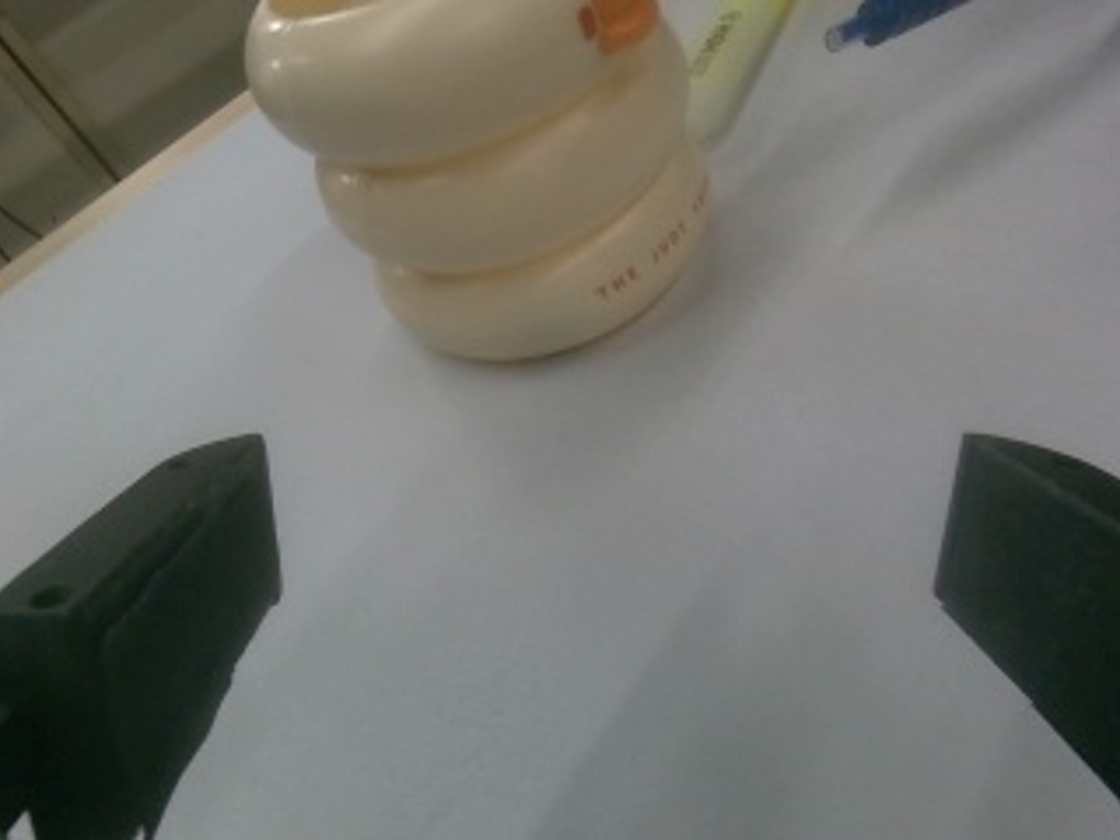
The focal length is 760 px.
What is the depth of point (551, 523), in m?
0.18
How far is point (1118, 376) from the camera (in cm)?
15.7
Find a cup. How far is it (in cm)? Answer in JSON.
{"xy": [484, 159], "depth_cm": 16.7}
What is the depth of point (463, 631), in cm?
17.0
